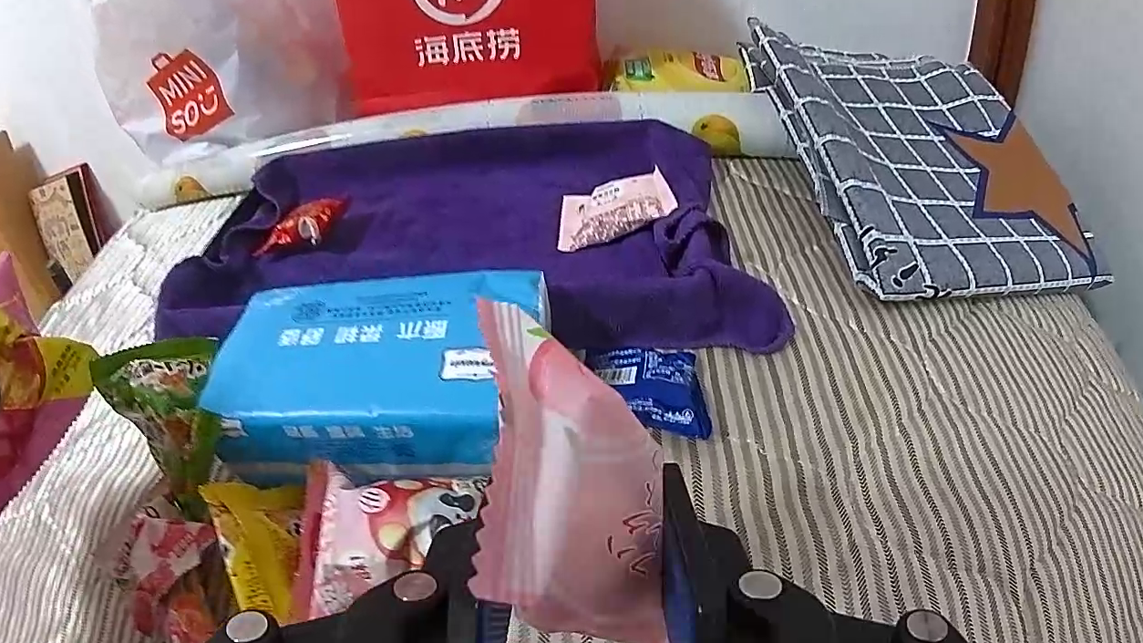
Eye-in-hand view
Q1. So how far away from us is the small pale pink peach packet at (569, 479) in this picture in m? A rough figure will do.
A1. approximately 0.09 metres

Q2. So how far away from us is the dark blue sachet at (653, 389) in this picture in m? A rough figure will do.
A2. approximately 0.25 metres

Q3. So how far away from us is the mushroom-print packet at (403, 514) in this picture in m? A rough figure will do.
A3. approximately 0.17 metres

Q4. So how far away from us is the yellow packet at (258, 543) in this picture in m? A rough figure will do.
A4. approximately 0.16 metres

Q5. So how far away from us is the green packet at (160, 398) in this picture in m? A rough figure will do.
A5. approximately 0.19 metres

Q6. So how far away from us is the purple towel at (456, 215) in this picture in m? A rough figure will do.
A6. approximately 0.39 metres

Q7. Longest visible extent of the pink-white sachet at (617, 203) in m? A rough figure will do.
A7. approximately 0.08 metres

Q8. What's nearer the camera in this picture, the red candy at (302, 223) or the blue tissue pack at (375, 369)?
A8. the blue tissue pack

